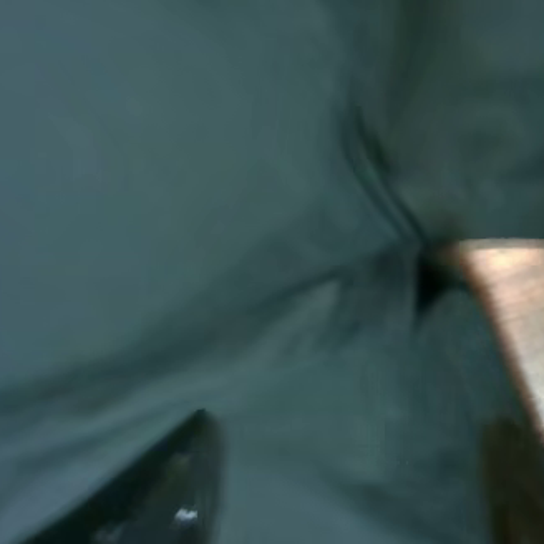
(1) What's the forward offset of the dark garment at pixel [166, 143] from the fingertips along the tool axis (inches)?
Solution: about 5.2 inches
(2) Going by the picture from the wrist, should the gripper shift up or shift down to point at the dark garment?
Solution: up
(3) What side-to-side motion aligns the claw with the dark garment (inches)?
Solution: left by 2.8 inches
